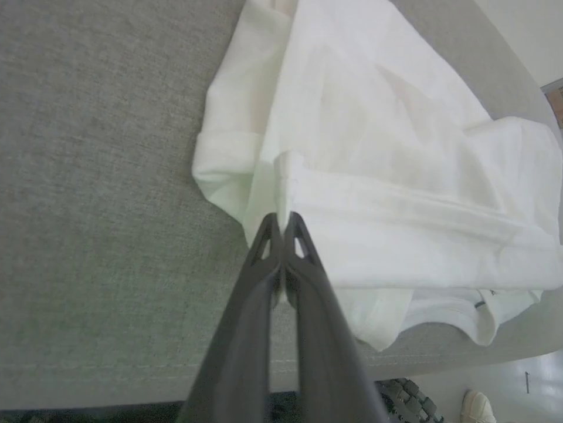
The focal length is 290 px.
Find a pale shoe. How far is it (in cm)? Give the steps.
Pixel: (475, 406)
Edges: (461, 406), (491, 406)
Apparent size = 491 - 461 = 30 px
Physical size ~ 9.8 cm
Depth = focal length * physical size / apparent size = 290 * 9.8 / 30 = 94.7 cm
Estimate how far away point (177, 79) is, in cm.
14.2
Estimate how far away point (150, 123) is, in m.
0.132
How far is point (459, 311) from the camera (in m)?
0.255
